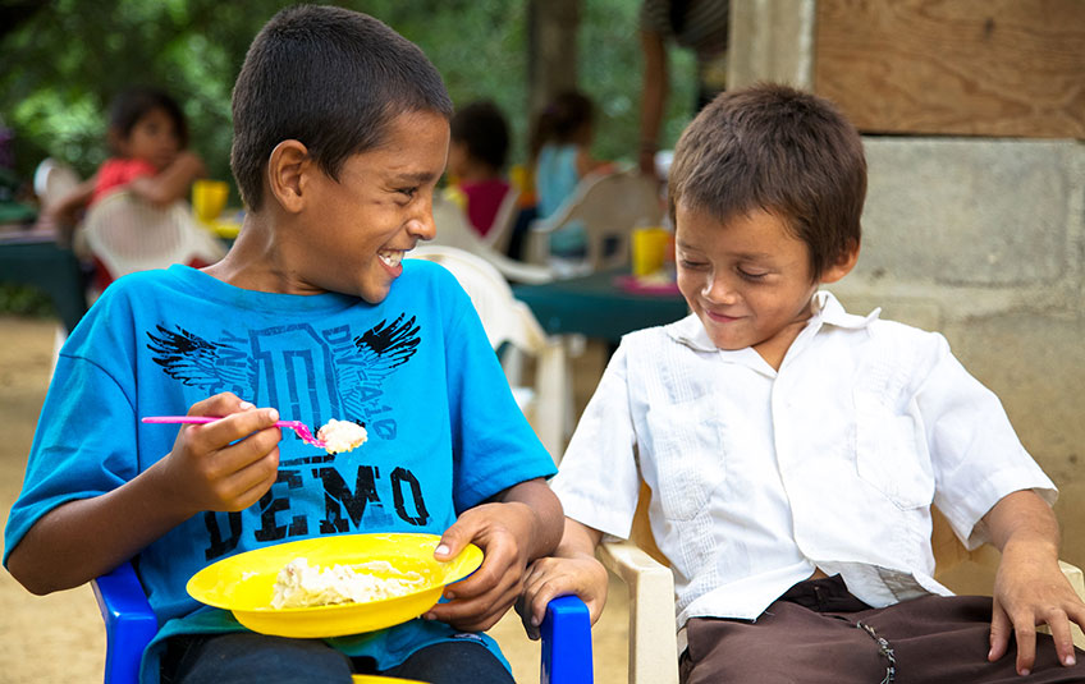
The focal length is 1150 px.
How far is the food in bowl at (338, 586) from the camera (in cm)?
134.0
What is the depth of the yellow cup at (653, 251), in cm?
380.9
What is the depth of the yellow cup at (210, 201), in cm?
624.8
